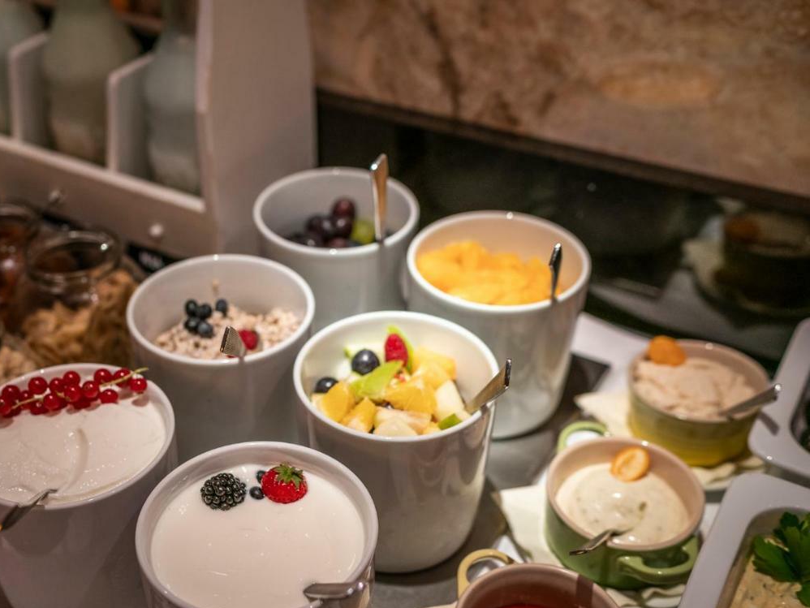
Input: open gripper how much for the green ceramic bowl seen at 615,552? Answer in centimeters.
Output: Maybe 10.5 cm.
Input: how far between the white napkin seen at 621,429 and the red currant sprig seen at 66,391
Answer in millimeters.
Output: roughly 380 mm
